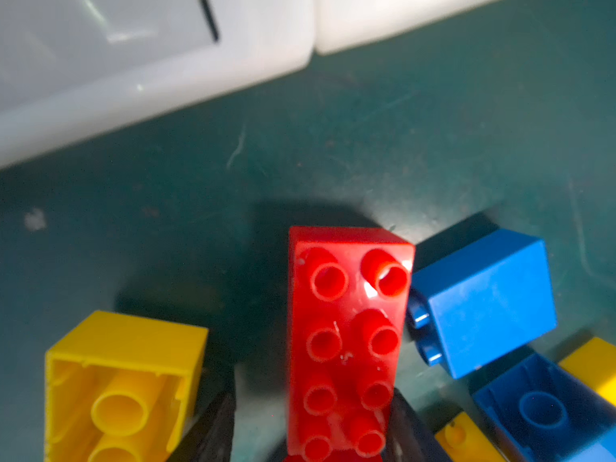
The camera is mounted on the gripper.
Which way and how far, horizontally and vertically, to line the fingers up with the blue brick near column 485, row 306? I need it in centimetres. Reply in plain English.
I'd say 5.6 centimeters right and 3.2 centimeters up.
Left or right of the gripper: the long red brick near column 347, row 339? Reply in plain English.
I'm going with right.
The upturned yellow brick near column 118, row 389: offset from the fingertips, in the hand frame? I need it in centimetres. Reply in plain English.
Should be 4.3 centimeters left, 3.1 centimeters up and 2.0 centimeters back.
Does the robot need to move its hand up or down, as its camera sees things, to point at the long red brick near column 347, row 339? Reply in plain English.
Up, in the image.
